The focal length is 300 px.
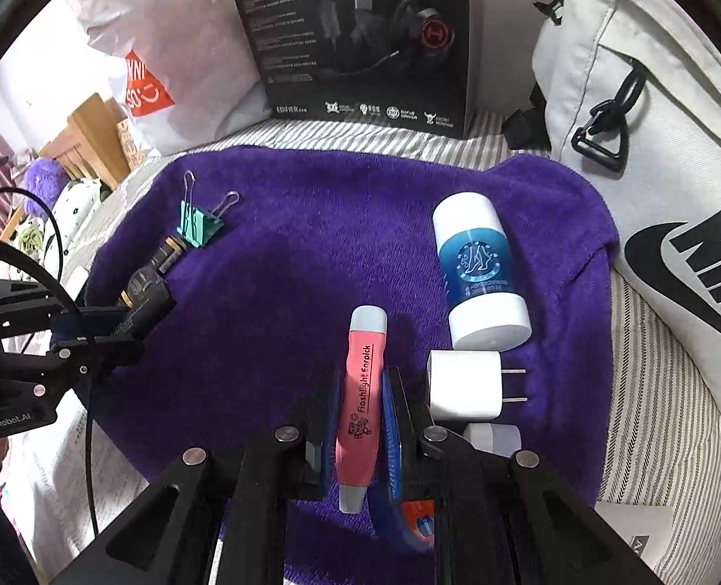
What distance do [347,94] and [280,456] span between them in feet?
0.929

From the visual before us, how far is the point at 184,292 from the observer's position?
0.587 ft

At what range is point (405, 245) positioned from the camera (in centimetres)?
17.1

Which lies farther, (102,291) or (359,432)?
(102,291)

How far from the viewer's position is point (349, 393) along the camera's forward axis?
114mm

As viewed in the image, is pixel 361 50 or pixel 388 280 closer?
pixel 388 280

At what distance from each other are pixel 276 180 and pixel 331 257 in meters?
0.080

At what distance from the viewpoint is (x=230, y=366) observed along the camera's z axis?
0.148m

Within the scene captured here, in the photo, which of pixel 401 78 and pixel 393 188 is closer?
pixel 393 188

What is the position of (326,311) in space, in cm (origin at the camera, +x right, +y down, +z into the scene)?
(-1.8, 1.0, 15.7)

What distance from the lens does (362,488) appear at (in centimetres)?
9.5

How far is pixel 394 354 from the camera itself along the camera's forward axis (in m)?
0.140

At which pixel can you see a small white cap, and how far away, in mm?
(495,439), 95 mm

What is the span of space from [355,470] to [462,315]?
2.90 inches

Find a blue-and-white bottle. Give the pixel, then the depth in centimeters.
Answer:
(479, 270), 11.9 centimeters

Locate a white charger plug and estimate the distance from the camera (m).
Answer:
[465, 384], 0.104 m

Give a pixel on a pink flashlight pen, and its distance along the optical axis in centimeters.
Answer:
(362, 382), 11.6 centimeters

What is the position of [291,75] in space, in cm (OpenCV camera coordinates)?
(-6.7, -21.4, 23.4)

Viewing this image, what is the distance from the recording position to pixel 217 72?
8.70 inches

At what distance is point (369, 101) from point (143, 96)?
0.237 meters

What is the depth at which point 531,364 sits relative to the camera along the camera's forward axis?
12.4 centimetres
